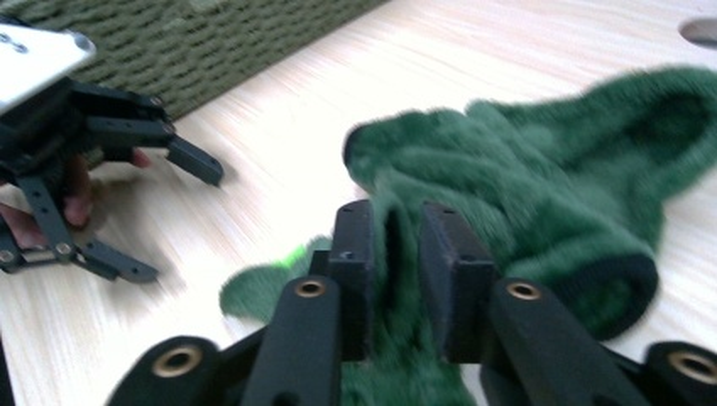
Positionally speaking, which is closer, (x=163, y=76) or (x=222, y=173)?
(x=222, y=173)

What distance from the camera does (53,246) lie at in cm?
19.2

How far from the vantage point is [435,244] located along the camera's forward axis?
3.45 inches

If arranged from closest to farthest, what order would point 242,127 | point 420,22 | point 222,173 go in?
point 222,173 < point 242,127 < point 420,22

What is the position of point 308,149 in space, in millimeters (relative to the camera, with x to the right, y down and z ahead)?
(-38, -41, 283)

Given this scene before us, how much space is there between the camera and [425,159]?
187mm

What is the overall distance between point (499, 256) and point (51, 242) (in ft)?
0.741

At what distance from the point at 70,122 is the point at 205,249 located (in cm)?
10.7

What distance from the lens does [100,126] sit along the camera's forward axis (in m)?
0.226

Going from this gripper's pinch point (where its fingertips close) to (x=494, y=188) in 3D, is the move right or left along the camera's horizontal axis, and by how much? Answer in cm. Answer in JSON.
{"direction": "right", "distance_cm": 5.3}

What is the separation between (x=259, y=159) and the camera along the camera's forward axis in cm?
28.5

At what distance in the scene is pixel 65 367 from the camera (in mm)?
205

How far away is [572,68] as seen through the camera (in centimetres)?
29.2

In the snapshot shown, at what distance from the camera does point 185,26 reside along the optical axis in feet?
0.974

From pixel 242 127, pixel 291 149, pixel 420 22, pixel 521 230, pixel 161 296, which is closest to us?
pixel 521 230

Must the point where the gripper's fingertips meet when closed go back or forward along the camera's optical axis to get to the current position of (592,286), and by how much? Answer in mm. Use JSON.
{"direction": "forward", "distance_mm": 25}

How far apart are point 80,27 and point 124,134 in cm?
9.2

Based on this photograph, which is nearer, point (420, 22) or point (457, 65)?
point (457, 65)

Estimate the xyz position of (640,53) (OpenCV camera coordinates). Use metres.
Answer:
(0.224, -0.119, 0.290)

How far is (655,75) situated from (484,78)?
0.439ft

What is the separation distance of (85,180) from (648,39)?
17.62 inches

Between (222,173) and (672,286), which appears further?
(222,173)

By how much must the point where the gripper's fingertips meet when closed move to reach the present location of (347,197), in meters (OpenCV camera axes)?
(-0.016, -0.010, 0.135)

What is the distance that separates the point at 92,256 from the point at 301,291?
191mm

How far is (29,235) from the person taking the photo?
0.200m

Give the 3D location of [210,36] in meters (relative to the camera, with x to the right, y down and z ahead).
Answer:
(-0.127, -0.143, 0.314)

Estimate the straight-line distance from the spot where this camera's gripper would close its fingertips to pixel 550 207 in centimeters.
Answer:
8.3
